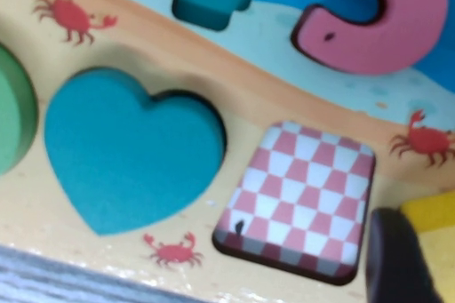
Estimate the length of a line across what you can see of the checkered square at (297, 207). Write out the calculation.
Actual span ≈ 3.3 cm
Opposite edges: (280, 268), (319, 132)
Apparent span = √((319 − 280)² + (268 − 132)²) = 141 px
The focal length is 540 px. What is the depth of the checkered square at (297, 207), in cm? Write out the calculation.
Depth = focal length × actual span / apparent span = 540 × 3.3 / 141 = 12.6 cm
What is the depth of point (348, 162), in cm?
11.7
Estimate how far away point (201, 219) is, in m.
0.117
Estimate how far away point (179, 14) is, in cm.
10.7
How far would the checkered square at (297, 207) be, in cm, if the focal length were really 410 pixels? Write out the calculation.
Depth = focal length × actual span / apparent span = 410 × 3.3 / 141 = 9.6 cm
